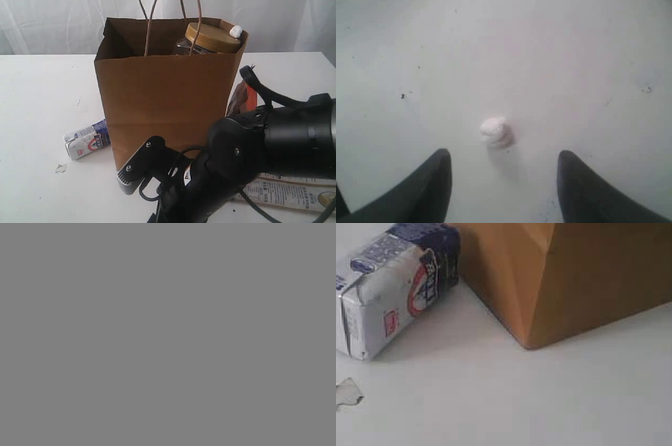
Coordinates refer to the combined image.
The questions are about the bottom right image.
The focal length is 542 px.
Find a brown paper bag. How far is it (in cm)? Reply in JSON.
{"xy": [624, 225], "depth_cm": 30.4}
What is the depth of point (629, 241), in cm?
31.6
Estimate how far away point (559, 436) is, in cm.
29.9
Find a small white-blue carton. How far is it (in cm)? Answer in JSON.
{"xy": [381, 299], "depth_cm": 30.6}
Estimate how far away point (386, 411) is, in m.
0.303
